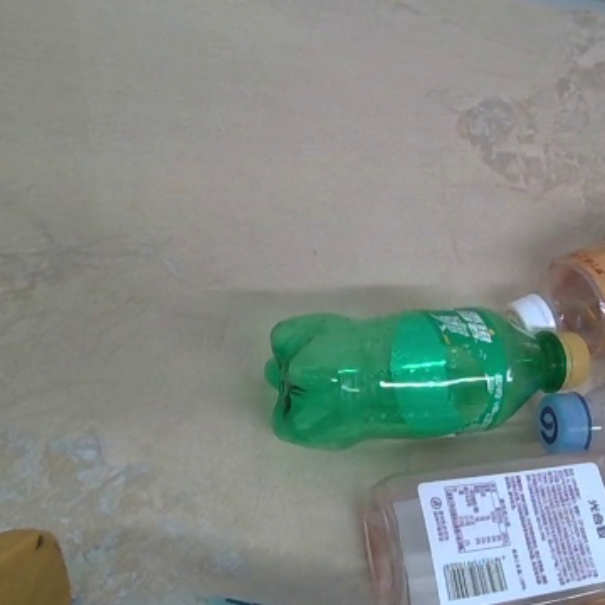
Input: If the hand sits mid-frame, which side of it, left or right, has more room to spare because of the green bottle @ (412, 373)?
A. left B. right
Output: A.
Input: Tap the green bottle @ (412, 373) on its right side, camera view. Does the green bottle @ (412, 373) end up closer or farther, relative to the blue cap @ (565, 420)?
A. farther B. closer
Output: A.
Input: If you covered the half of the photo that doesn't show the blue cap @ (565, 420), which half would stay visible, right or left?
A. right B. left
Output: A.
